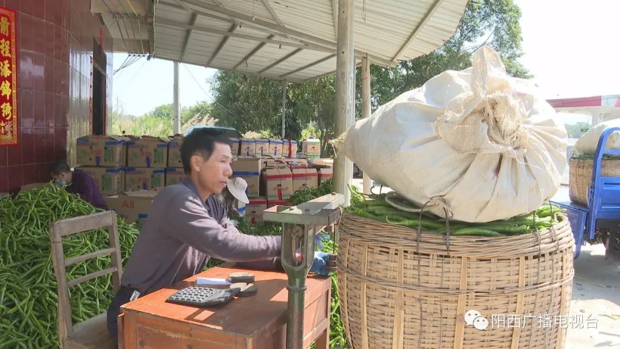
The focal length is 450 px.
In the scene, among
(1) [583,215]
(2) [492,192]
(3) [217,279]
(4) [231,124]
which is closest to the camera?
(2) [492,192]

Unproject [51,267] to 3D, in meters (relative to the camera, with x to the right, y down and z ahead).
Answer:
(-1.88, 0.68, 3.25)

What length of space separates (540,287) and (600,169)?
5.09m

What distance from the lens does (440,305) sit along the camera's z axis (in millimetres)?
1358

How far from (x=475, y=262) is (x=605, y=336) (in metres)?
3.76

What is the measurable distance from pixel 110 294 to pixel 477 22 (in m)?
20.3

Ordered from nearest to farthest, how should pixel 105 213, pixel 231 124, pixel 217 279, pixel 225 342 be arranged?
pixel 225 342 → pixel 217 279 → pixel 105 213 → pixel 231 124

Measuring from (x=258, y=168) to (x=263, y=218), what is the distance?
5.06 metres

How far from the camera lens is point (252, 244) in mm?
2016

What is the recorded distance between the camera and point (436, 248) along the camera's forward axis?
1361 mm

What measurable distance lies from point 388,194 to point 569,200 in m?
5.92

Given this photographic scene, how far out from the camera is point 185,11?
25.9 feet

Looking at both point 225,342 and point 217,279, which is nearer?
point 225,342

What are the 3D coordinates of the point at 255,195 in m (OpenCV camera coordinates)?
(-0.81, 0.31, 6.59)

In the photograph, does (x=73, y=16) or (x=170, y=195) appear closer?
(x=170, y=195)

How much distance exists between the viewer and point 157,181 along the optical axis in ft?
22.1

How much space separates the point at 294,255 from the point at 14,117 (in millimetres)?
4133

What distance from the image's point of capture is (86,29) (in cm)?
718

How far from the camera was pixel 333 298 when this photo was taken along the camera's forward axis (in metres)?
3.33

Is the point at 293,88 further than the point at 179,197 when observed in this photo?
Yes

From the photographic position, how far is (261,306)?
178 cm

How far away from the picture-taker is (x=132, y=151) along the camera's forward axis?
6.70m

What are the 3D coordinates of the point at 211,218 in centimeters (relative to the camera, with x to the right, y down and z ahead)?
(-47, 21, 213)
